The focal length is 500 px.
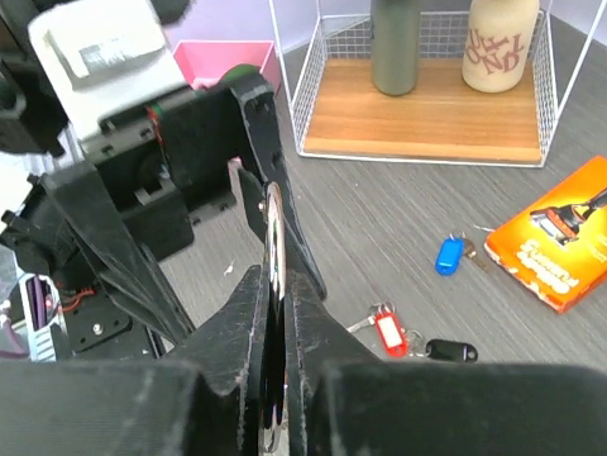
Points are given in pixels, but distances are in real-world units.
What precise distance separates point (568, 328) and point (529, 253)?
0.079m

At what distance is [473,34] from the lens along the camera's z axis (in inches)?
23.98

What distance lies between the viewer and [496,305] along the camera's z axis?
0.505 m

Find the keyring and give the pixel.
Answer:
(273, 215)

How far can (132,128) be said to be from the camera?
9.16 inches

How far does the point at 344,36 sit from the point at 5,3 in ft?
2.002

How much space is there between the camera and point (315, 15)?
2.684 feet

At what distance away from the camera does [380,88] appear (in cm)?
68.2

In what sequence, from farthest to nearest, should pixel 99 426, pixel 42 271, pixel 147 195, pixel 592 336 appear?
pixel 42 271 > pixel 592 336 > pixel 147 195 > pixel 99 426

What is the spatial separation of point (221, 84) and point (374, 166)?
408 millimetres

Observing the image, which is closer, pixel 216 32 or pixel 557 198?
pixel 557 198

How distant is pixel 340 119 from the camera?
0.671 metres

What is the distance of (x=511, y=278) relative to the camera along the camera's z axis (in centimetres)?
51.9

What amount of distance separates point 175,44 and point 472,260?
529 millimetres

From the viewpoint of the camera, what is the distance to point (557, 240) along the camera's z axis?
51.3 cm

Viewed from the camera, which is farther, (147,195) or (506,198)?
(506,198)

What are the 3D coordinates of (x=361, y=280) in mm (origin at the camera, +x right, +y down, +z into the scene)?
(62, 57, 542)

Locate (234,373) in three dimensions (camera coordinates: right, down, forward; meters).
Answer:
(-0.010, 0.021, 0.073)
